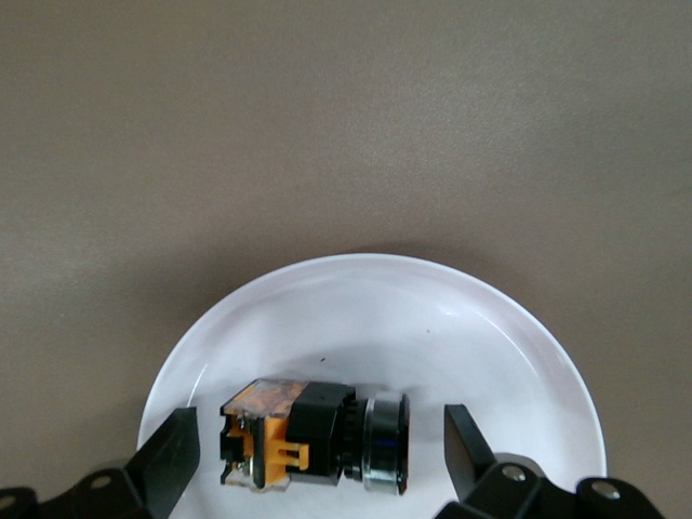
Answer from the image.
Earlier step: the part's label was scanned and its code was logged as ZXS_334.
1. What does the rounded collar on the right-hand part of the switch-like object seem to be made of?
It seems to be made of shiny, silver-coloured metal.
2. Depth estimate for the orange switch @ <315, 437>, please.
About 0.145 metres.
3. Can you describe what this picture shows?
A black, orange and silver component that looks like a push-button switch lies on a round white plate on a plain brownish-grey surface, with two black gripper fingers on either side of it.
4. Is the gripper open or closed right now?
It is open.
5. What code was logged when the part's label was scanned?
ZXS_334
